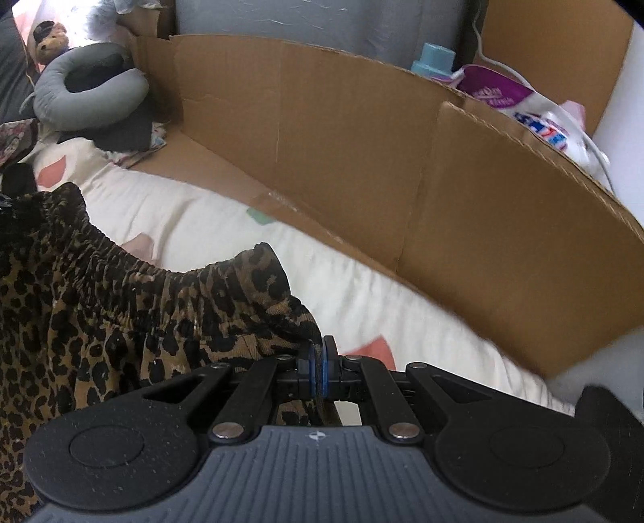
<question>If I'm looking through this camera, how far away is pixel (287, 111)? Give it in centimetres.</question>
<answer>Pixel (287, 111) sits about 29.8cm away.</answer>
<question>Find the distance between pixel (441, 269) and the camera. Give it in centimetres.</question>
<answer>I'd say 26.2cm.</answer>
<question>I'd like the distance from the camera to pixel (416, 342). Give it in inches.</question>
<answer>10.3in.</answer>
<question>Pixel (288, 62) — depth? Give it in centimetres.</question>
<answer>25.7cm from the camera.</answer>
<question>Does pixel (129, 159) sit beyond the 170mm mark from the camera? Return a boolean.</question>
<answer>True</answer>
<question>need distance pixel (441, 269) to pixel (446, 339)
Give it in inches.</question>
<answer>Roughly 2.6in.</answer>
